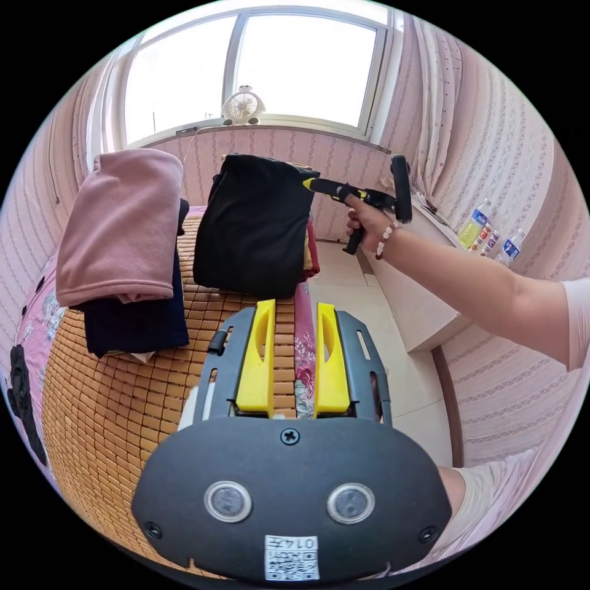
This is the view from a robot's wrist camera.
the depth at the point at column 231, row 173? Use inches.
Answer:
Approximately 10.8 inches.
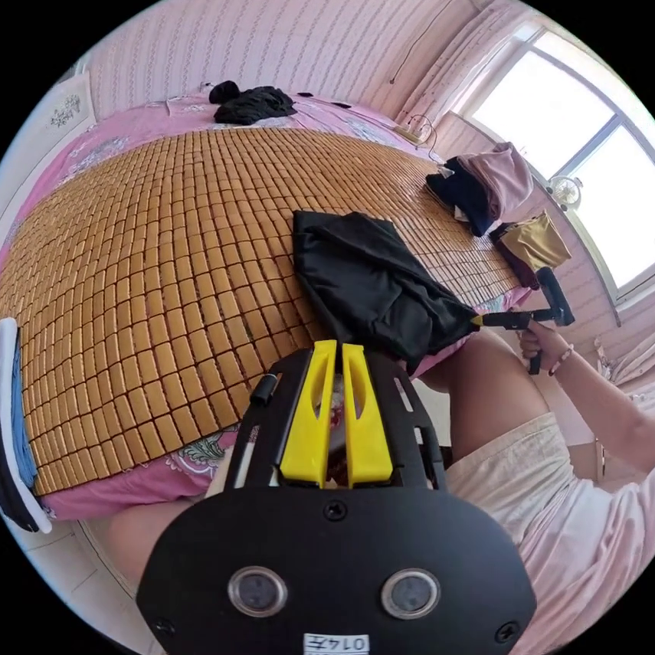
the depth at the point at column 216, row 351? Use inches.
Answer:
Approximately 8.6 inches.
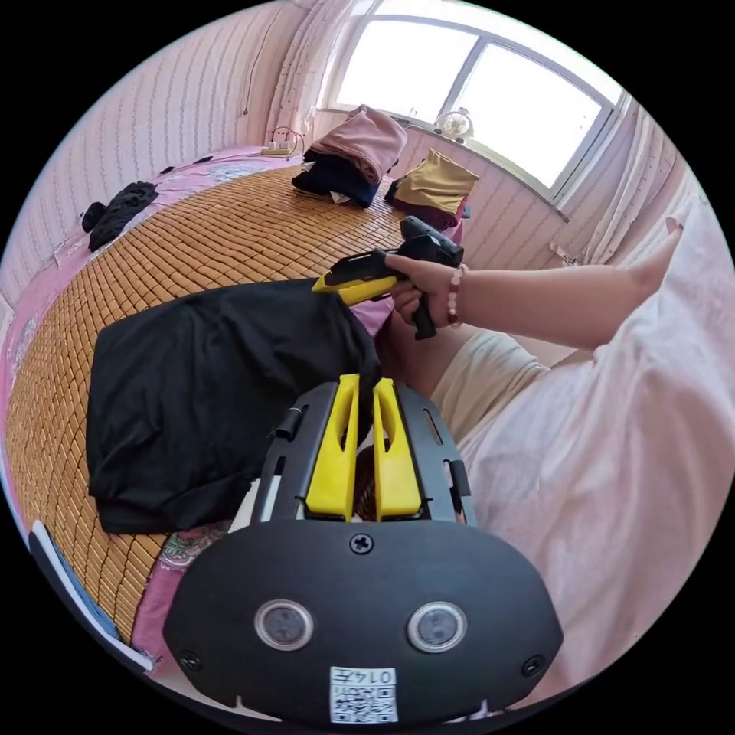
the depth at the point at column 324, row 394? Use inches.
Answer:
Approximately 4.0 inches.
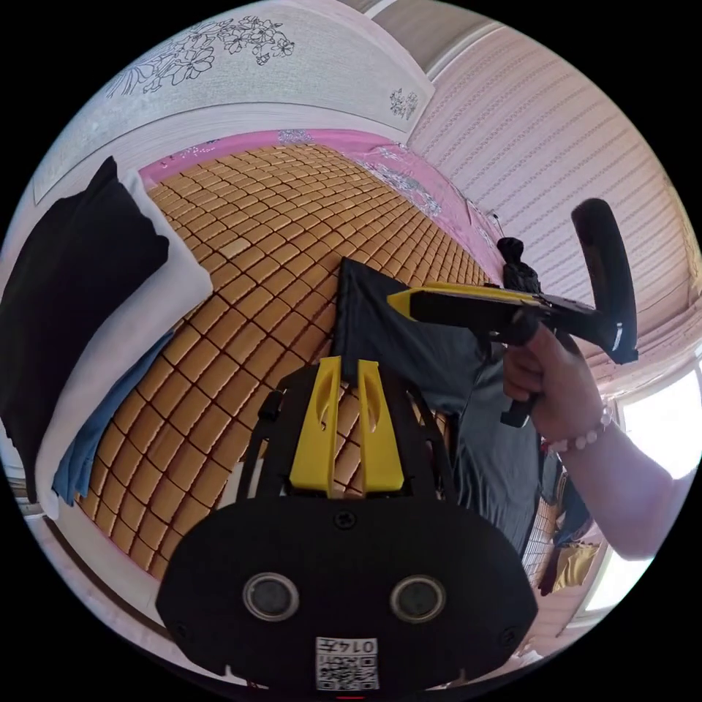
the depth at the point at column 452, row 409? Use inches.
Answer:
Approximately 9.5 inches.
